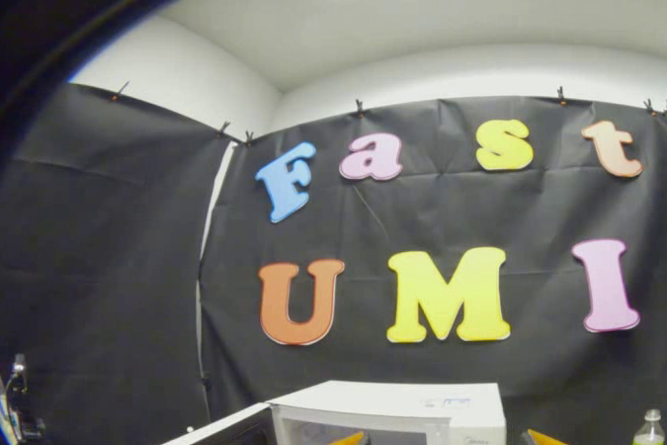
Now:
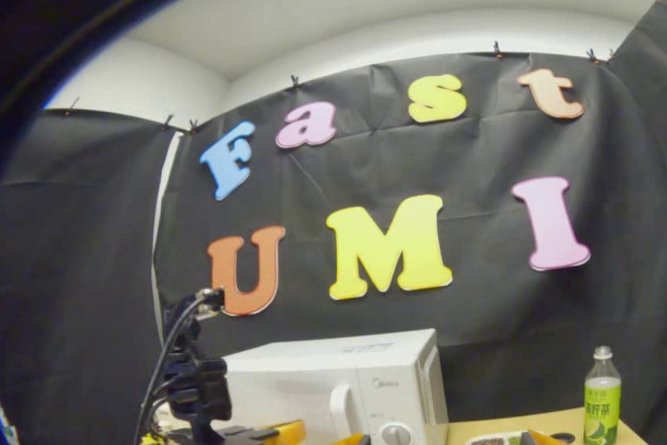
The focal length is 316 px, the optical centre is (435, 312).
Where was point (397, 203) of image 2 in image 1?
[461, 252]
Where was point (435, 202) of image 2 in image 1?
[498, 255]
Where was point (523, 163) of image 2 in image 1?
[583, 222]
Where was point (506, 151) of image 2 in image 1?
[568, 208]
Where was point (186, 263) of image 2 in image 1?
[234, 283]
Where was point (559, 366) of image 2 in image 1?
[599, 417]
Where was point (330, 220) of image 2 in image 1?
[392, 261]
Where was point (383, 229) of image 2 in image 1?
[446, 278]
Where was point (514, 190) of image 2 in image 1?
[574, 250]
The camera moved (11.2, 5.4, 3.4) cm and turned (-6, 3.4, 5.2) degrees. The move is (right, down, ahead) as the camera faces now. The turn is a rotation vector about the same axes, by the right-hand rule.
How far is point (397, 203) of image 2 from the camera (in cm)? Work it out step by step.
Match in image 1: (461, 252)
Lens distortion: too large to triangulate
Estimated depth: about 83.5 cm
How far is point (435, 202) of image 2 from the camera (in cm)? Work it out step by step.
Match in image 1: (498, 255)
Lens distortion: too large to triangulate
Estimated depth: about 82.3 cm
